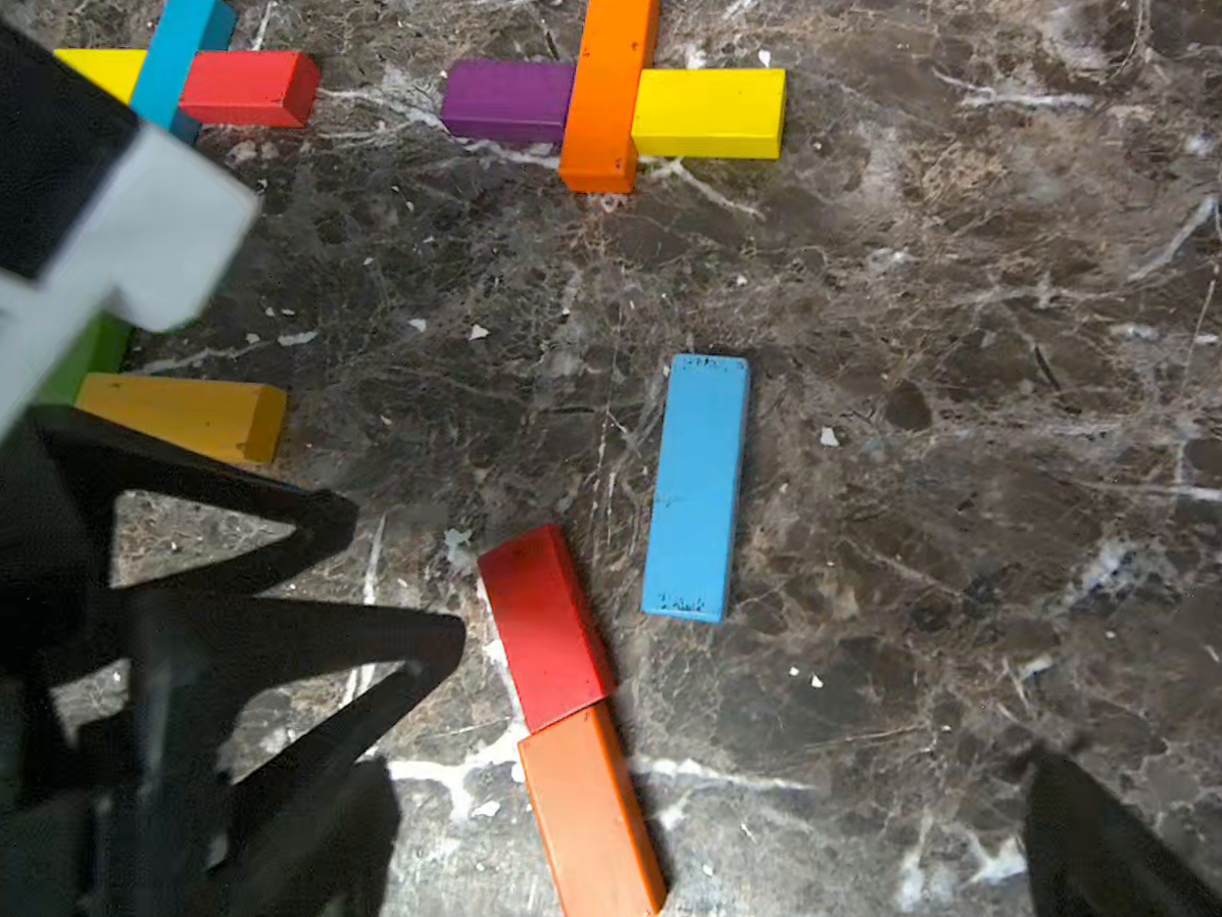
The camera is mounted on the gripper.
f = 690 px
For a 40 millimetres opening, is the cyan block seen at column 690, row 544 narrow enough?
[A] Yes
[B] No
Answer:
A
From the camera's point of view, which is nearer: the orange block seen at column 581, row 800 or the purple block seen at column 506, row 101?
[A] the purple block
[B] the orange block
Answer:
B
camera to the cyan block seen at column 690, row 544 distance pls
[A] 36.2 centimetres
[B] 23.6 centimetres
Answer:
B
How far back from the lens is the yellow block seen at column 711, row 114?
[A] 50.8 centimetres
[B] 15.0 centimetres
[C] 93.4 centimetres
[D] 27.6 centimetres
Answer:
D
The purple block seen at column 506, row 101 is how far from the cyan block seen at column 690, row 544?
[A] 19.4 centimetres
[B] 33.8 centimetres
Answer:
A
